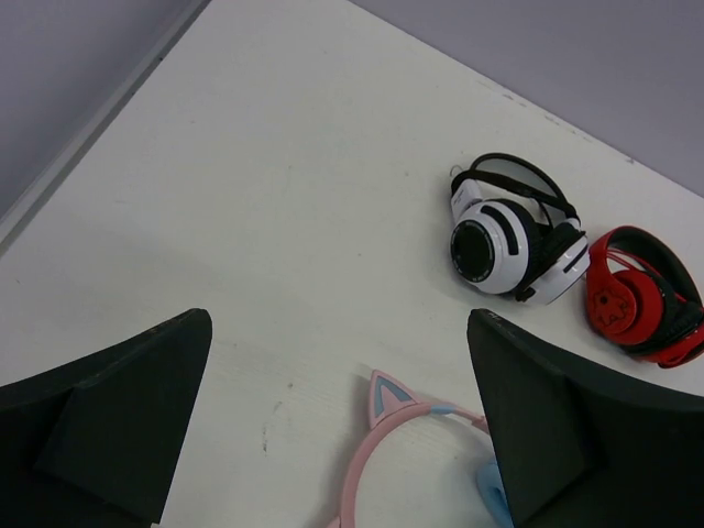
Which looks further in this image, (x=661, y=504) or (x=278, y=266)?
(x=278, y=266)

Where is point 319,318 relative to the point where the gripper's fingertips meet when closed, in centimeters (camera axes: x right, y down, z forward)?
(-2.9, 3.1, 26.8)

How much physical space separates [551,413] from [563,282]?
0.379 m

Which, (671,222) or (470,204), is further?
(671,222)

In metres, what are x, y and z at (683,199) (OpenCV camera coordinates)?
(0.520, -0.111, 0.671)

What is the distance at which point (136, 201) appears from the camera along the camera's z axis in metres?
0.404

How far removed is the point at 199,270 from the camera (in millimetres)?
399

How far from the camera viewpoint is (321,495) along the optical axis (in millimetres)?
361

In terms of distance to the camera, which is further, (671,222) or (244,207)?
(671,222)

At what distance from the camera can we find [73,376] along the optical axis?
87 mm

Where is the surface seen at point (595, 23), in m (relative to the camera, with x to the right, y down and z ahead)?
(0.302, -0.309, 0.533)

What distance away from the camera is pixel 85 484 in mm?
81

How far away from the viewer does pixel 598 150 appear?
651mm

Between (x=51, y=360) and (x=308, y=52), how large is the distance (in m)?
0.442

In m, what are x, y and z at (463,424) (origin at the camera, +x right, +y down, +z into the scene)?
(0.107, 0.153, 0.423)

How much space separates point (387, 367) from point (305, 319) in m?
0.093

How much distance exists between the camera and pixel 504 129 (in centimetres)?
60.2

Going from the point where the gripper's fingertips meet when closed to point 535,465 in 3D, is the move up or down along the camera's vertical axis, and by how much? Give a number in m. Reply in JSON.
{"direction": "down", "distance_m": 0.028}

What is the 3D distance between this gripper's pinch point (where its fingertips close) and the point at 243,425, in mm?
258

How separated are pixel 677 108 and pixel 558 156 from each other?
169 millimetres

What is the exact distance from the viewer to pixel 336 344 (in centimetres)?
41.3

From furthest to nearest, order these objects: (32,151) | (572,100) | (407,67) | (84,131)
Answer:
(572,100)
(407,67)
(84,131)
(32,151)

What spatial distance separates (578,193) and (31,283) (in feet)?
2.111

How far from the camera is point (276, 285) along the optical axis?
1.365 ft

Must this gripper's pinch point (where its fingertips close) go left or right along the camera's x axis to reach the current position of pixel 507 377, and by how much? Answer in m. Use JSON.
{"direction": "right", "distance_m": 0.046}

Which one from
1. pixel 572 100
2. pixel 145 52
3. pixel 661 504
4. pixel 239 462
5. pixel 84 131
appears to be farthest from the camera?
pixel 572 100

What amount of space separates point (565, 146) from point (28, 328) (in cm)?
68.0
